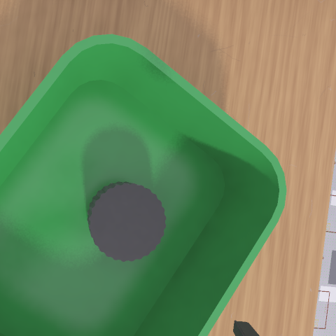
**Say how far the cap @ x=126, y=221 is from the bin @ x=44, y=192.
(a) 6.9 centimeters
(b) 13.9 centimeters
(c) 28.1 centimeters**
a

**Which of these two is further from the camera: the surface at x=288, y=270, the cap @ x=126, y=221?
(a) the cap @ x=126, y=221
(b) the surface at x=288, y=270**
b

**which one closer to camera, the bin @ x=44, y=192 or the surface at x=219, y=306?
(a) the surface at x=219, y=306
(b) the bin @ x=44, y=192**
a

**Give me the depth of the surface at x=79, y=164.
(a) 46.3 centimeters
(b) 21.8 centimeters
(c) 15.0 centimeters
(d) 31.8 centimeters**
b

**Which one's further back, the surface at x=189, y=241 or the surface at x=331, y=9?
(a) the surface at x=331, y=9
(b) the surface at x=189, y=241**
a

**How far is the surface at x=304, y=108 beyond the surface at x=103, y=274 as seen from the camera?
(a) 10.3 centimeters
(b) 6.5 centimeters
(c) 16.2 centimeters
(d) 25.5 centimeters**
b

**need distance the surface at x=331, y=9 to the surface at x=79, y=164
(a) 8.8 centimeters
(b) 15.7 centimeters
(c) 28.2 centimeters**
c

